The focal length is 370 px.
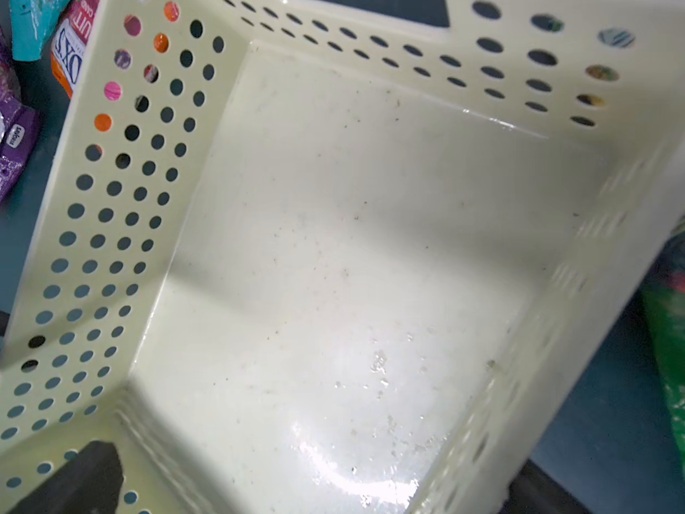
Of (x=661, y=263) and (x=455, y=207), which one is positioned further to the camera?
(x=455, y=207)

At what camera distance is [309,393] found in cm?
19.8

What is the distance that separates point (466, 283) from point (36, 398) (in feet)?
0.810

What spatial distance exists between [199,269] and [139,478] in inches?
5.11

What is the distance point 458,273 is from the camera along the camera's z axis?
0.564ft

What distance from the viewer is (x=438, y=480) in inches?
6.02

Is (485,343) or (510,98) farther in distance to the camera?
(485,343)

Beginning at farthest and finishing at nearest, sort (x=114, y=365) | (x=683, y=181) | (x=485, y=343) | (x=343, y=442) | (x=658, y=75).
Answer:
(x=114, y=365) > (x=343, y=442) > (x=485, y=343) > (x=658, y=75) > (x=683, y=181)

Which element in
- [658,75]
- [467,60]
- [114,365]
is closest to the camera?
[658,75]

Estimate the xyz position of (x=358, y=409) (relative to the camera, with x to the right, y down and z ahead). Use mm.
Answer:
(7, 70, 188)

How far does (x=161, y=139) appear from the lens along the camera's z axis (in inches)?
7.83

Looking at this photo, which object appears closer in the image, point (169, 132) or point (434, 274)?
point (434, 274)

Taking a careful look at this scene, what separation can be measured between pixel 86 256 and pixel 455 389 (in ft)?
0.650

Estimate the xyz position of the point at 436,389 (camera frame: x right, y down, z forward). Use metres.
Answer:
(0.040, 0.055, 0.174)

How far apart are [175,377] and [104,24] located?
0.192 meters

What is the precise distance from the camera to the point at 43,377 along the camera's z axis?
0.654ft

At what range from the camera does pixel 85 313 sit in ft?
0.673

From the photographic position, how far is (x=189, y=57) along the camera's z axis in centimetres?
19.1

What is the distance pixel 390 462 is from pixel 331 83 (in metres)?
0.177

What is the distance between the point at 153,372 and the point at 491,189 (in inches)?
9.15

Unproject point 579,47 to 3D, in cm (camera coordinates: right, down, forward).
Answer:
(5.8, -4.9, 10.1)

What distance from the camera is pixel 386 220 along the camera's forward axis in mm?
185

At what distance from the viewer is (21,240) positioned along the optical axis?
0.333 m
